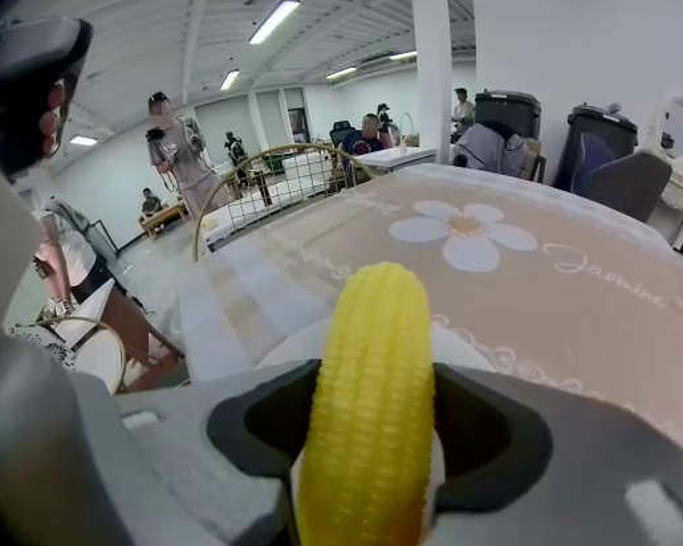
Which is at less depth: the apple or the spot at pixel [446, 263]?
No apple visible.
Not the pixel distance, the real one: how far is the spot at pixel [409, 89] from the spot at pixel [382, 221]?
5911 millimetres.
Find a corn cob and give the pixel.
[372, 384]
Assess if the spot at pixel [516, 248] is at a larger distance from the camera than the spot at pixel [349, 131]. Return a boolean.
False
